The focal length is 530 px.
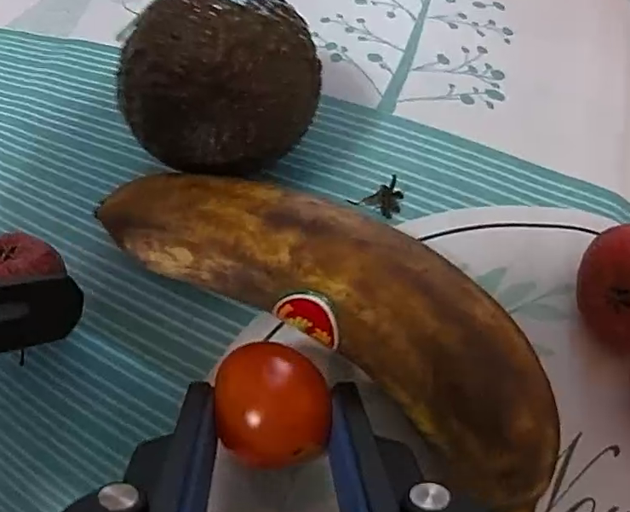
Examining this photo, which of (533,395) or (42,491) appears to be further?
(42,491)

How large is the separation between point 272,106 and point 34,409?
11.5 cm

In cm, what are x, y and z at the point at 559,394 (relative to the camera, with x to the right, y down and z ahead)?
(6.9, 3.8, 13.0)

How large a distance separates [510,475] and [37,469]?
130 mm

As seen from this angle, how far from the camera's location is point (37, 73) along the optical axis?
0.21m

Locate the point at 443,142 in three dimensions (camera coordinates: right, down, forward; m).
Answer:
(0.044, -0.038, 0.169)

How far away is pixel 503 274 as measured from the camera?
147mm

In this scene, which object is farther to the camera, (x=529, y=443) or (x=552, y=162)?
(x=552, y=162)

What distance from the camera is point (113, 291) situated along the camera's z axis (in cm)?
15.5

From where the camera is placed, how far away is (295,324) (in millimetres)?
124

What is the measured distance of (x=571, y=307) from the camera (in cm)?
14.0

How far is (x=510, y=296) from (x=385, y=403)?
48 millimetres

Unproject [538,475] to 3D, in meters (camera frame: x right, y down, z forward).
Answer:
(0.052, 0.049, 0.103)

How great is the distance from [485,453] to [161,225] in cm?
9.6

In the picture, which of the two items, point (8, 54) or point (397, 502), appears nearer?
point (397, 502)

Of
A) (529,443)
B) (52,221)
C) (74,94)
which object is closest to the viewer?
(529,443)

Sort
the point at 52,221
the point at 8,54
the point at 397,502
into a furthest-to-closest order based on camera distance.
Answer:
the point at 8,54 > the point at 52,221 > the point at 397,502

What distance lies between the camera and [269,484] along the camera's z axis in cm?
12.6

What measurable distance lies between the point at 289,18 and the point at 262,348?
0.09 m

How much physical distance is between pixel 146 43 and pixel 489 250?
0.12 metres

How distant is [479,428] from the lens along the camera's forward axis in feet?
0.34

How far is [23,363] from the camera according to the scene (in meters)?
0.15

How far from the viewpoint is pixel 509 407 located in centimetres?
10.3
